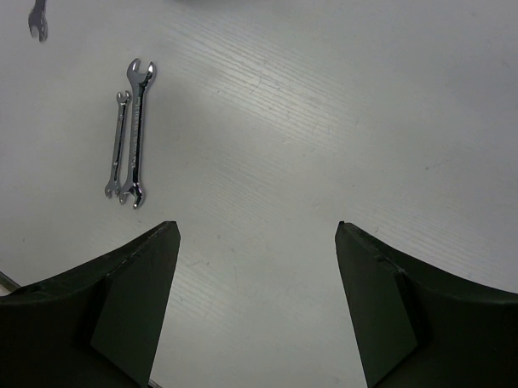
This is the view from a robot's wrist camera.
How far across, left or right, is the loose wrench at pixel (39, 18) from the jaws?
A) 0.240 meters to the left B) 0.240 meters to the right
A
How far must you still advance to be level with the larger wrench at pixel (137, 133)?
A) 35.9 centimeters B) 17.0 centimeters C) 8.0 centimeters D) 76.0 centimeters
B
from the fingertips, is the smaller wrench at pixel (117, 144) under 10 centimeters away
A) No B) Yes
A
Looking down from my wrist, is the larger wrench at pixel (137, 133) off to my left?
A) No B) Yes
B
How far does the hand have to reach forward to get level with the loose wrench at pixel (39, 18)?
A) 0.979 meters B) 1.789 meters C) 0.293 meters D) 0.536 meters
C
